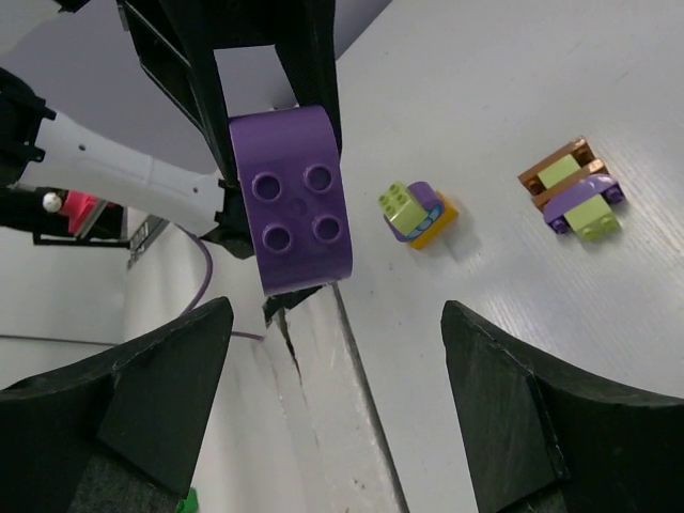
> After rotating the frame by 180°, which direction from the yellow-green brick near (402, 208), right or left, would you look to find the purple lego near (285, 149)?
Right.
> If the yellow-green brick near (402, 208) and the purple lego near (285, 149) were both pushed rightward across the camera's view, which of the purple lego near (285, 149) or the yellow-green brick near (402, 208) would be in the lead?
The yellow-green brick.
